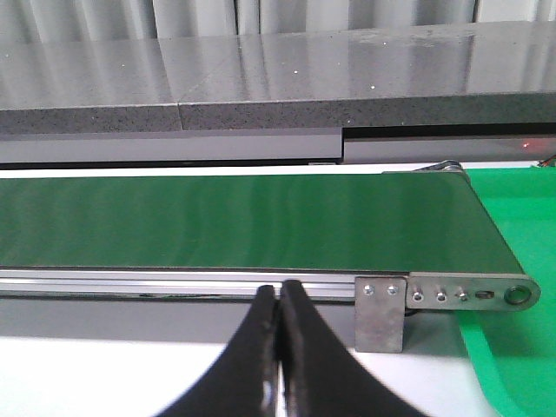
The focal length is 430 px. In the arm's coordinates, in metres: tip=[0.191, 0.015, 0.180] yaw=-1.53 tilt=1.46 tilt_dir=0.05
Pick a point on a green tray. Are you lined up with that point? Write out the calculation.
Green tray: at (512, 364)
Going straight down, the gripper lands: below the picture
Gap right in the picture ~ 0.152 m
Gap up in the picture ~ 0.124 m
Picture right, in the arm's axes = (cos(yaw), sin(yaw)) = (cos(-1.53), sin(-1.53)) = (0.041, -0.999)
Picture up, in the arm's axes = (-sin(yaw), cos(yaw)) = (0.999, 0.041)
Move = gap right * picture right + gap up * picture up = 0.152 * (0.041, -0.999) + 0.124 * (0.999, 0.041) = (0.130, -0.147) m
Goal = tip + move = (0.191, 0.015) + (0.130, -0.147) = (0.321, -0.132) m
Distance to move = sqrt(0.130**2 + (-0.147)**2) = 0.196 m
Lined up (within 0.02 m)? 0.196 >= 0.02, so no
